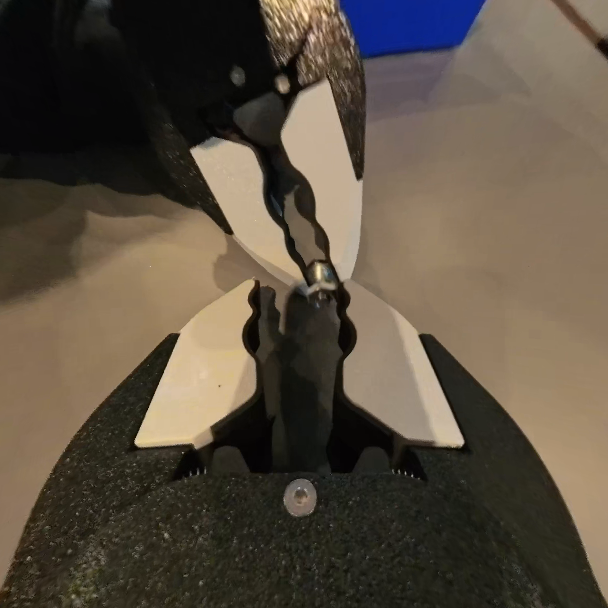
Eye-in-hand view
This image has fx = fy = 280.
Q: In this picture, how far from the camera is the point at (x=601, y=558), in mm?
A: Approximately 129 millimeters.
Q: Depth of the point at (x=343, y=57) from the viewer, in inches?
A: It's roughly 4.3 inches from the lens.
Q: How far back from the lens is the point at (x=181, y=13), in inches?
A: 4.0 inches or so.
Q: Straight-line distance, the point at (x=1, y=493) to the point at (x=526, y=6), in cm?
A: Roughly 61.3 centimeters in a straight line.
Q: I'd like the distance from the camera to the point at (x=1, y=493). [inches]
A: About 4.7 inches.
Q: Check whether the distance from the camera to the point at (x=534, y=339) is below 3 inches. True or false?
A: false
